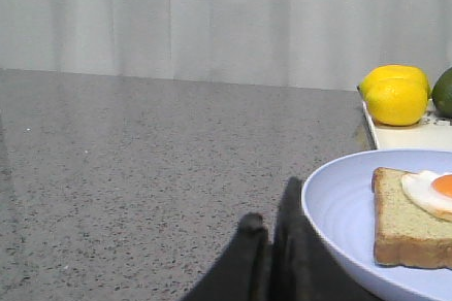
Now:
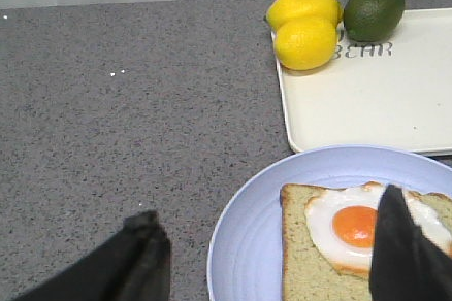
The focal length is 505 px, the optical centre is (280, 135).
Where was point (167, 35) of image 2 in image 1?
[265, 102]
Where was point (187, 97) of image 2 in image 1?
[280, 132]
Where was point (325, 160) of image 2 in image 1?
[420, 160]
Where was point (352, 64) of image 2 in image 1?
[441, 128]
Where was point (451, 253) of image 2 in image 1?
out of view
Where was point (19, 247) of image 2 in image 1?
[113, 192]
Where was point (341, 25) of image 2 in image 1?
[428, 108]
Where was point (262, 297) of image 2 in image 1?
[353, 243]
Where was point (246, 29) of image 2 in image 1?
[337, 105]
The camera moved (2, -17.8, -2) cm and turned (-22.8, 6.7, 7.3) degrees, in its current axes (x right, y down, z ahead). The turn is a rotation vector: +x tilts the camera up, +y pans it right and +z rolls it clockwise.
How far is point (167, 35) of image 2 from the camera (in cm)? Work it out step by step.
In image 1: (265, 102)
Lens distortion: small
Corrected for the turn = (265, 102) rotated by (22.8, -6.7, -7.3) degrees = (181, -112)
Parallax in y = -112 - 35 = -147 px
Pixels from centre = -112 - 135 = -247 px
Depth = (focal length × move down - pixels from centre × move ahead) / parallax = (505 × (-17.8) - (-247) × (-2)) / (-147) = (-8989 - 494) / (-147) = -9483 / (-147) = 64.5 cm
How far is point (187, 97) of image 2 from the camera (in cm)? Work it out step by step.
In image 1: (280, 132)
Lens distortion: small
Corrected for the turn = (280, 132) rotated by (22.8, -6.7, -7.3) degrees = (203, -77)
Parallax in y = -77 - 97 = -174 px
Pixels from centre = -77 - 135 = -212 px
Depth = (focal length × move down - pixels from centre × move ahead) / parallax = (505 × (-17.8) - (-212) × (-2)) / (-174) = (-8989 - 424) / (-174) = -9413 / (-174) = 54.1 cm
